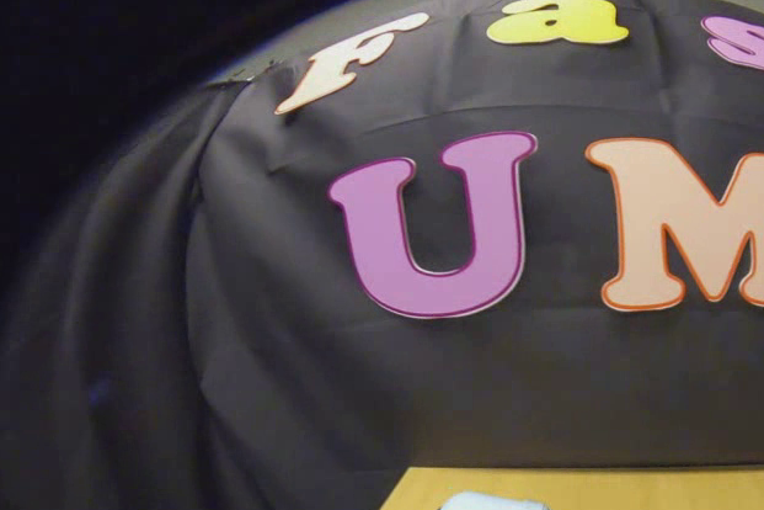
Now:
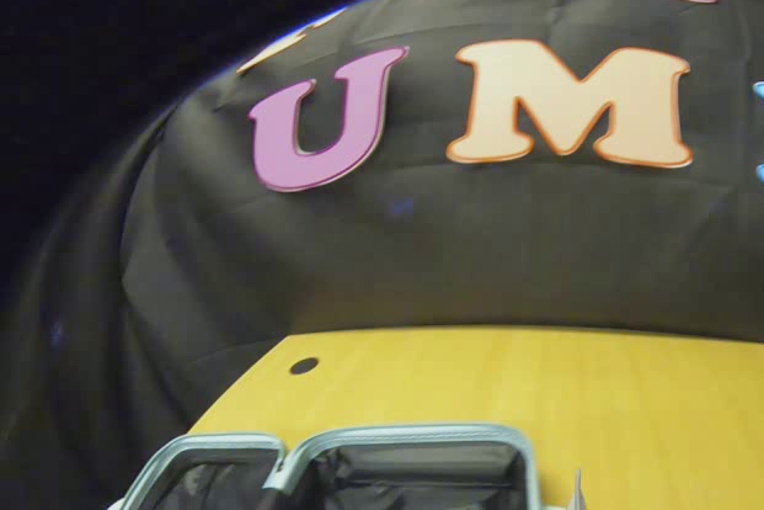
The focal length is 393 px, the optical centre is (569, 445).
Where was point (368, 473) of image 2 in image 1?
out of view
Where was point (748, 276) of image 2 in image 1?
out of view
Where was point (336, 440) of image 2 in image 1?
out of view
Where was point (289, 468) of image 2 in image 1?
out of view
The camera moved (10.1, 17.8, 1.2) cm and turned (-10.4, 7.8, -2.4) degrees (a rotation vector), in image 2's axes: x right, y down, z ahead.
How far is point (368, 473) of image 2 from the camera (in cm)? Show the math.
In image 1: out of view, so can't triangulate
Depth: about 34.1 cm
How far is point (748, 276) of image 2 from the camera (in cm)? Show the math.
In image 1: out of view, so can't triangulate
Depth: about 58.4 cm
